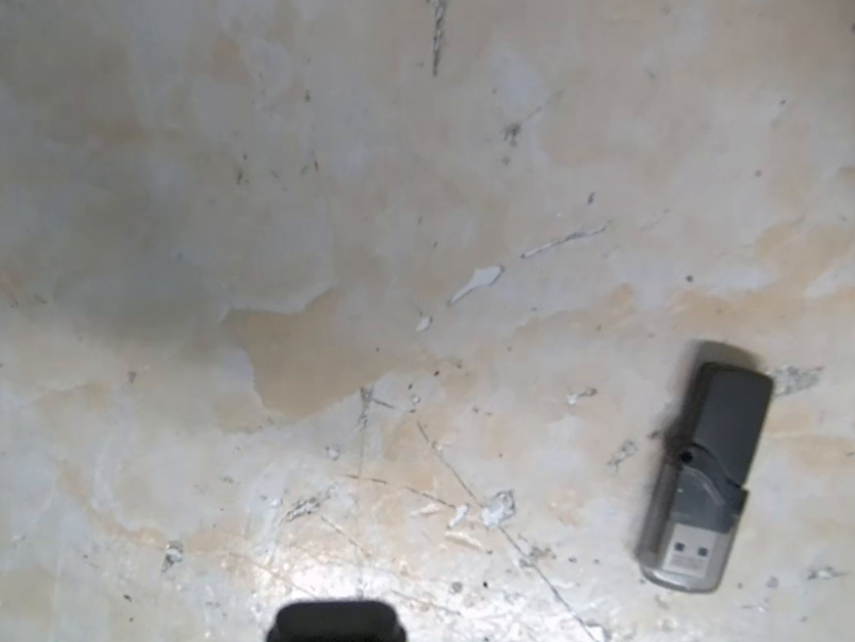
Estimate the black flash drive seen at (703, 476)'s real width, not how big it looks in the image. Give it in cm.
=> Around 1.9 centimeters
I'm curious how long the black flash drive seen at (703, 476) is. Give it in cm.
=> Around 5.3 centimeters
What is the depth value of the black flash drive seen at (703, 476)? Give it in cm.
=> Around 16.6 centimeters
